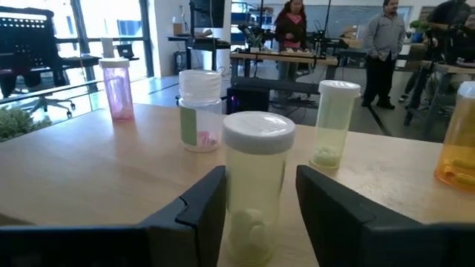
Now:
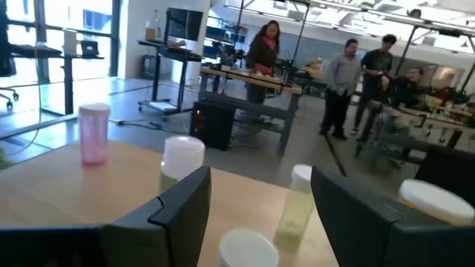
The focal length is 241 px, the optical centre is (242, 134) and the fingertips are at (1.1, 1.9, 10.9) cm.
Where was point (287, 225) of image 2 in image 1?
[321, 151]
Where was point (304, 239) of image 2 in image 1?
[342, 165]
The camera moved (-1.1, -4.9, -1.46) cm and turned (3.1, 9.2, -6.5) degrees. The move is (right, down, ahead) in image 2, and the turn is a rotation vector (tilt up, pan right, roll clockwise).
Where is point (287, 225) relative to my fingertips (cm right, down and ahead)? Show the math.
Match in image 1: (321, 151)
Lens distortion: small
Without the rotation = (321, 151) rotated by (-3.1, -9.2, 6.5) degrees = (277, 170)
Parallax in y = 170 - 225 = -55 px
Pixels from centre = 170 - 134 = 36 px
Depth = (focal length * move down - pixels from centre * move ahead) / parallax = (241 * (-4.9) - 36 * (-1.46)) / (-55) = (-1180.9 - (-52.56)) / (-55) = -1128.34 / (-55) = 20.5 cm
Right of the camera = (x - centre x) * depth / focal length = (287 - 242) * 20.5 / 241 = 3.8 cm
Down from the camera = (y - centre y) * depth / focal length = (225 - 134) * 20.5 / 241 = 7.7 cm
From the fingertips = (right, down, depth) - fingertips = (3.8, 7.7, 20.5) - (1.1, 1.9, 10.9) = (2.7, 5.8, 9.6) cm
Would the fingertips close on that exact spot? no
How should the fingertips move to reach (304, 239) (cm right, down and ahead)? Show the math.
Match in image 1: (342, 165)
Lens distortion: small
Without the rotation = (342, 165) rotated by (-3.1, -9.2, 6.5) degrees = (295, 185)
Parallax in y = 185 - 239 = -54 px
Pixels from centre = 185 - 134 = 51 px
Depth = (focal length * move down - pixels from centre * move ahead) / parallax = (241 * (-4.9) - 51 * (-1.46)) / (-54) = (-1180.9 - (-74.46)) / (-54) = -1106.44 / (-54) = 20.5 cm
Right of the camera = (x - centre x) * depth / focal length = (304 - 242) * 20.5 / 241 = 5.3 cm
Down from the camera = (y - centre y) * depth / focal length = (239 - 134) * 20.5 / 241 = 8.9 cm
From the fingertips = (right, down, depth) - fingertips = (5.3, 8.9, 20.5) - (1.1, 1.9, 10.9) = (4.2, 7.0, 9.6) cm
Would the fingertips close on that exact spot? no
